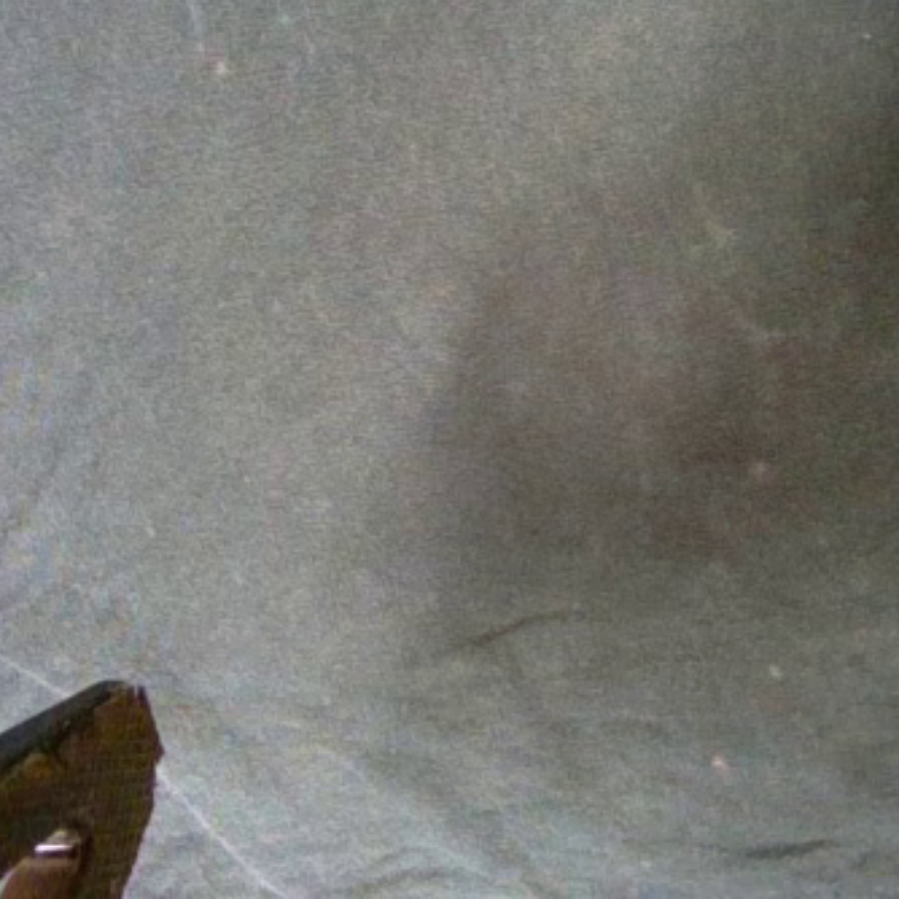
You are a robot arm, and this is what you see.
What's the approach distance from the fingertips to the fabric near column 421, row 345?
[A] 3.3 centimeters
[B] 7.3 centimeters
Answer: B
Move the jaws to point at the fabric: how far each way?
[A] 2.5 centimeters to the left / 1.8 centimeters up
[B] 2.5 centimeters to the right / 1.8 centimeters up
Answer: A
